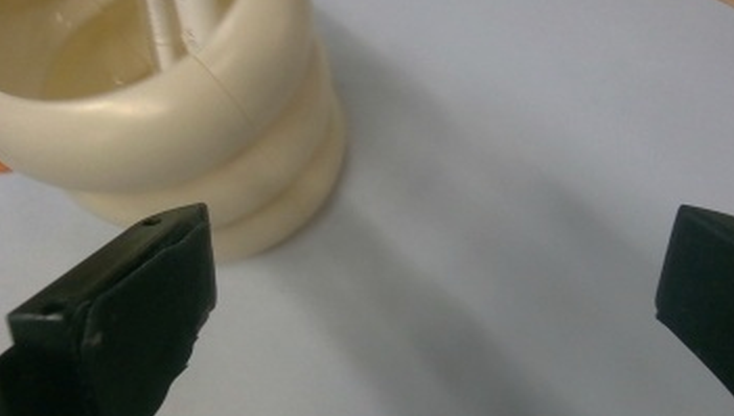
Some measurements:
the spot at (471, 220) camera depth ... 0.188 m
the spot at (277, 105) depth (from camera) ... 0.126 m
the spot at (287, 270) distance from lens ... 0.189 m
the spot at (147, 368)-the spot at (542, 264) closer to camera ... The spot at (147, 368)
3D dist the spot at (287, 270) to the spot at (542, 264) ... 0.103 m
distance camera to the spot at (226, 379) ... 0.175 m
